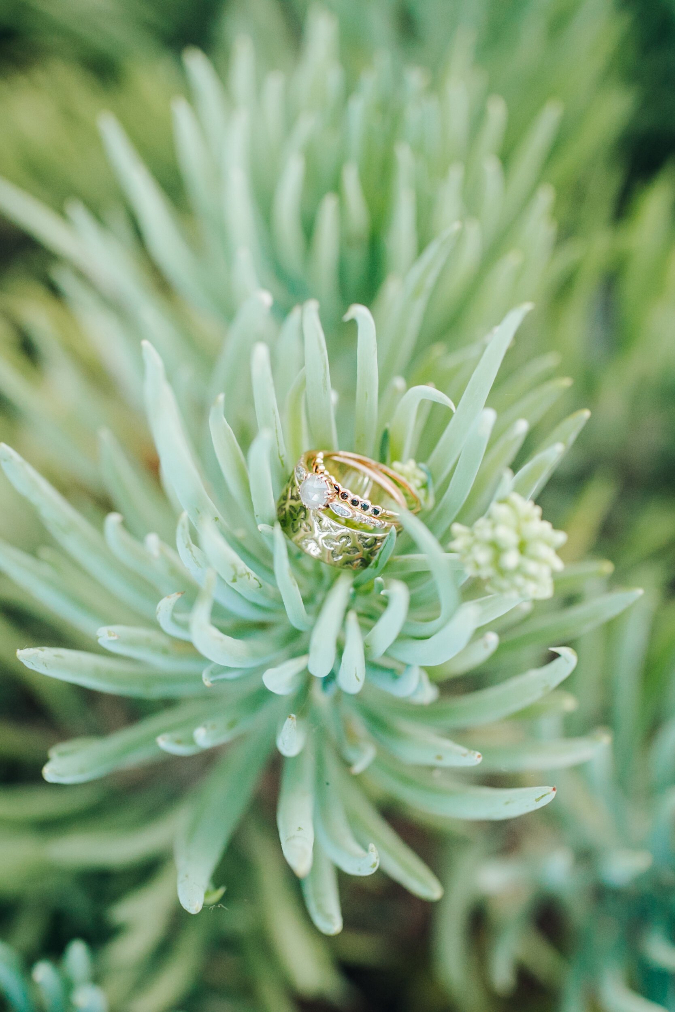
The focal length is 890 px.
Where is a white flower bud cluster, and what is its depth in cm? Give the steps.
Position in the image: (511, 549)
Opposite edges: (453, 523), (560, 571)
Apparent span = sqrt((560 - 453)^2 + (571 - 523)^2) = 117 px
Real span ≈ 1.5 cm
Distance from the camera = focal length * real span / apparent span = 890 * 1.5 / 117 = 11.4 cm
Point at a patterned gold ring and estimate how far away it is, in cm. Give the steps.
Position in the image: (343, 507)
Opposite edges: (277, 512), (420, 501)
Apparent span = sqrt((420 - 277)^2 + (512 - 501)^2) = 143 px
Real span ≈ 2.3 cm
Distance from the camera = focal length * real span / apparent span = 890 * 2.3 / 143 = 14.3 cm
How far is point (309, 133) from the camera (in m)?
0.170
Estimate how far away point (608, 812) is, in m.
0.187
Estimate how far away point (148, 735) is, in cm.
15.2
